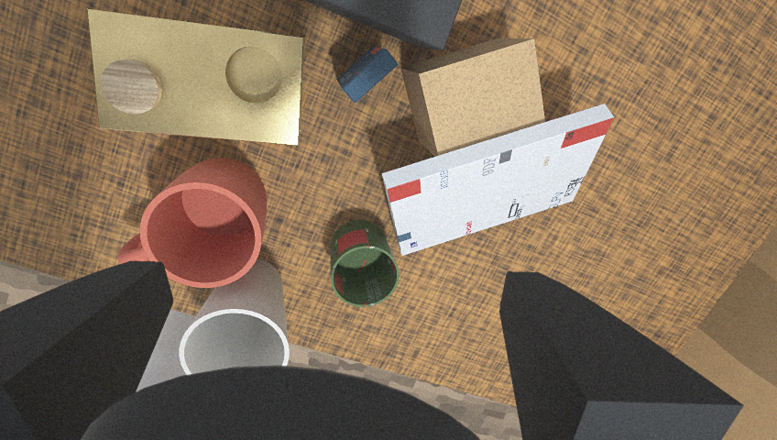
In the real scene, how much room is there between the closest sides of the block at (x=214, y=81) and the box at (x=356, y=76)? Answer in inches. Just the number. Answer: 0.9
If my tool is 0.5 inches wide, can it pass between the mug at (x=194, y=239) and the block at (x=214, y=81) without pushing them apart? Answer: yes
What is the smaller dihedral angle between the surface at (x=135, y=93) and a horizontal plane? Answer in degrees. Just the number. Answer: 0
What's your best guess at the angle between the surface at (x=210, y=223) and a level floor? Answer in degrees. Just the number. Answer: 0
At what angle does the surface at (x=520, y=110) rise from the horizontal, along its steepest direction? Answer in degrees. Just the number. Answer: 0
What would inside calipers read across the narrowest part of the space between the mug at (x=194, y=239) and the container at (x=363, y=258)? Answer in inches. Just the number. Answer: 2.1
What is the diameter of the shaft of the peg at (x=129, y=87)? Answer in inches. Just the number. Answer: 1.2
